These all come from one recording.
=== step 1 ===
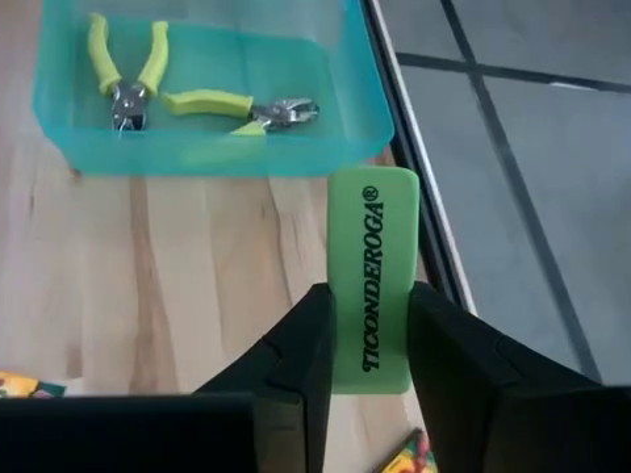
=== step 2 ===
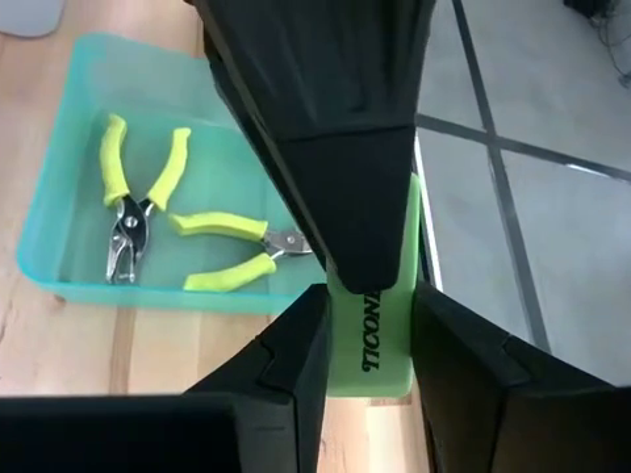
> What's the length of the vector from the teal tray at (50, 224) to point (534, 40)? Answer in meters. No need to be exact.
2.81 meters
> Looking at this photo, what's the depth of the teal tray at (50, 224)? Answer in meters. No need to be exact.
0.28 meters
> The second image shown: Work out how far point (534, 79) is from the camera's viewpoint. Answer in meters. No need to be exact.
2.24 meters
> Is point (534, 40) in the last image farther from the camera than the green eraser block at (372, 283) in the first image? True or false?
true
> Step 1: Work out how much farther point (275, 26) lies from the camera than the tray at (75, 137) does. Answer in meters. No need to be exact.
0.16 meters
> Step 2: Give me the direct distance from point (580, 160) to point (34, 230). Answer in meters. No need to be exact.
2.42 meters
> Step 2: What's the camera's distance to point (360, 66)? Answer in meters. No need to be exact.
0.08 meters
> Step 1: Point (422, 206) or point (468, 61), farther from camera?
point (468, 61)
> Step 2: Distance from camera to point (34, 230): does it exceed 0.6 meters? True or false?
false
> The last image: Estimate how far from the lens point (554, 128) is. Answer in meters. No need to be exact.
2.12 meters
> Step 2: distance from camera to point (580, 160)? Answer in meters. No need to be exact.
2.11 meters
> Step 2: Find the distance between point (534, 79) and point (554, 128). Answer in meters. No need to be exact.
0.31 meters
